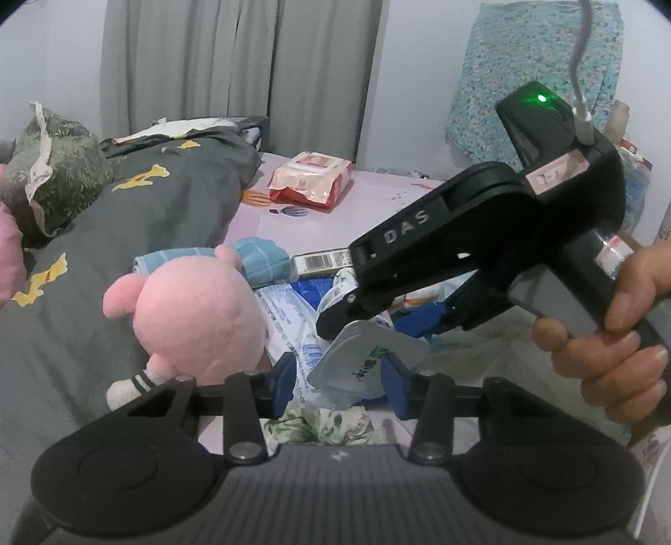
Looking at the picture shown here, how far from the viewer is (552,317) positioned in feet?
0.404

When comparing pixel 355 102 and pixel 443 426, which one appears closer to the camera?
pixel 443 426

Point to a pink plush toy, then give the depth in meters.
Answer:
(197, 319), 0.170 meters

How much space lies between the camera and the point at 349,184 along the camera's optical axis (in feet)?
2.083

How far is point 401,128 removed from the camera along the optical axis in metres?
2.003

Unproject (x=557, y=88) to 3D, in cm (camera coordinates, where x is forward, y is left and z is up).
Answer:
(92.7, -99.5, 88.8)

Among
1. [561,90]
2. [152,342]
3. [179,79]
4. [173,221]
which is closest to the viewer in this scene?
[152,342]

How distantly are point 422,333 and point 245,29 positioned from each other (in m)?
2.556

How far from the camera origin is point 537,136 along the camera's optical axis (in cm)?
11.7

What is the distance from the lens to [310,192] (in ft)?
1.613

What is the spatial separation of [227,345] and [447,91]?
2275mm

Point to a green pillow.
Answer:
[63, 176]

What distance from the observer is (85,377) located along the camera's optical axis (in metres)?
0.153

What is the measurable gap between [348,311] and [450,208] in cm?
8.3

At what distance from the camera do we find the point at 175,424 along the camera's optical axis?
6.7 centimetres

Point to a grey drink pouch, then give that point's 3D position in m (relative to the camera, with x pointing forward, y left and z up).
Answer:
(357, 361), at (0.185, -0.013, -0.045)

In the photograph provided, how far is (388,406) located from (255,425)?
0.180m

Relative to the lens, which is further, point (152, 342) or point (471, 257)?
point (152, 342)

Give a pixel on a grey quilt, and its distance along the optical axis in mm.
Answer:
(126, 235), 260 mm

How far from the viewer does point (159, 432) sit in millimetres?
60

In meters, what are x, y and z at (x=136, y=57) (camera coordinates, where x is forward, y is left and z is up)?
(1.657, 1.652, 1.894)
